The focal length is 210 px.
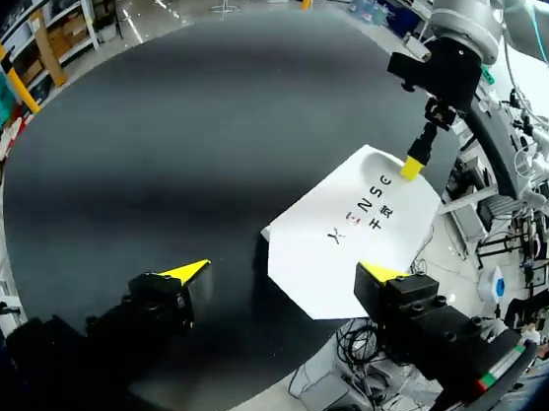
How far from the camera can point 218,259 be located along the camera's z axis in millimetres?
237

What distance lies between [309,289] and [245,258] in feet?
0.30

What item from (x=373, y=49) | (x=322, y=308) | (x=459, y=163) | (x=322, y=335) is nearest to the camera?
(x=322, y=308)

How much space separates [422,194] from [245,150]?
24.7cm

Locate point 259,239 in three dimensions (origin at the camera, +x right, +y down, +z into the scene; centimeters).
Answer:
(-1.8, 4.2, 25.3)

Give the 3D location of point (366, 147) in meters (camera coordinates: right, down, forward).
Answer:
(0.137, -0.086, 0.281)

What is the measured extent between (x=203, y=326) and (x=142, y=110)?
32.8 centimetres

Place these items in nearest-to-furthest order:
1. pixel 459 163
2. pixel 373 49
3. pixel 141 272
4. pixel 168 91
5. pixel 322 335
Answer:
pixel 141 272, pixel 322 335, pixel 168 91, pixel 373 49, pixel 459 163

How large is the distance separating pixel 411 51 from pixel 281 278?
423.3 centimetres

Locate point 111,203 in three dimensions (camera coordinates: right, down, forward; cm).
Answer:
(-22.2, 0.2, 22.1)

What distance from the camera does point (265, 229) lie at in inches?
9.36

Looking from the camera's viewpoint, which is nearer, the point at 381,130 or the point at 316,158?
the point at 316,158

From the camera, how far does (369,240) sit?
0.20 meters

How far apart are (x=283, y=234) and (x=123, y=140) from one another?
27.2 centimetres

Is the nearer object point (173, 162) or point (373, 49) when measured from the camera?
point (173, 162)

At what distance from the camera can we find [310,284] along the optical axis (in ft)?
0.60

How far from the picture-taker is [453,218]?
4.200 ft

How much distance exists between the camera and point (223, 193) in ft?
0.85

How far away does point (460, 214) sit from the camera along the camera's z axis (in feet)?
3.93

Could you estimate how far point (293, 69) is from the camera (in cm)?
34.9

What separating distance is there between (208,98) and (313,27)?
432 millimetres

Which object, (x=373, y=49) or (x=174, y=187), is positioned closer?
(x=174, y=187)

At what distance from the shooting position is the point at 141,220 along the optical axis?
0.23 metres
